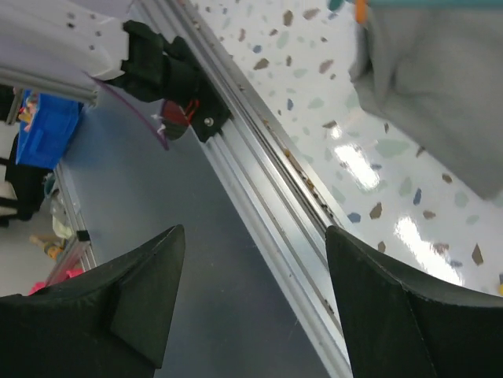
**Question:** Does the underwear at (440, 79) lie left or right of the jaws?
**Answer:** right

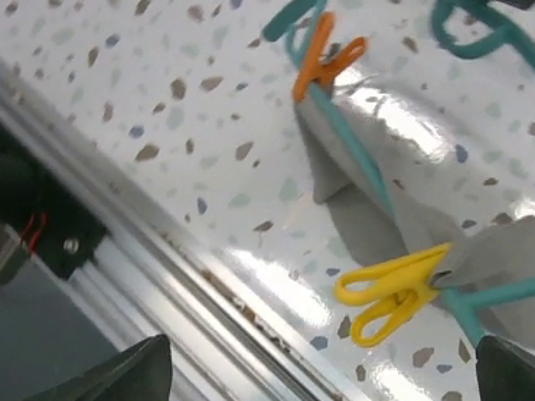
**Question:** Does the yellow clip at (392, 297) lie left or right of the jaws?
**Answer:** right

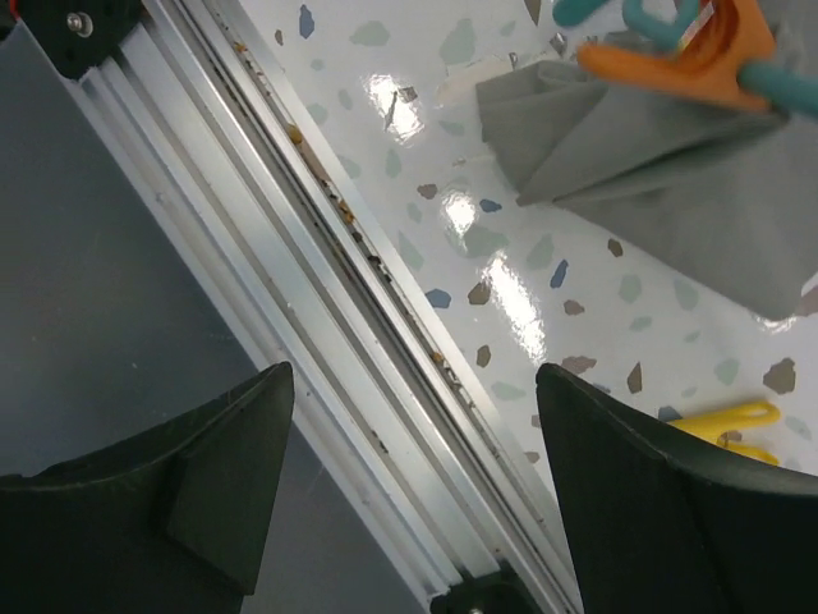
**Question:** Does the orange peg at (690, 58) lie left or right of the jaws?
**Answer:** right

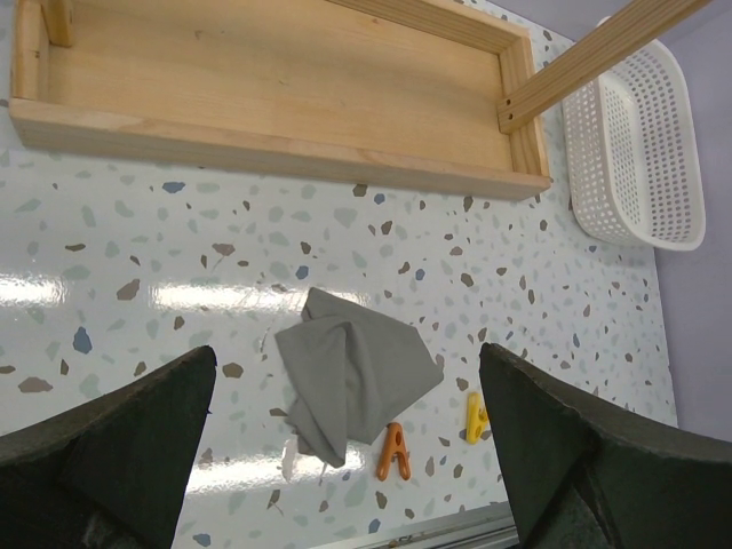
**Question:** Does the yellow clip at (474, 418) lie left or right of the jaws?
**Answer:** right

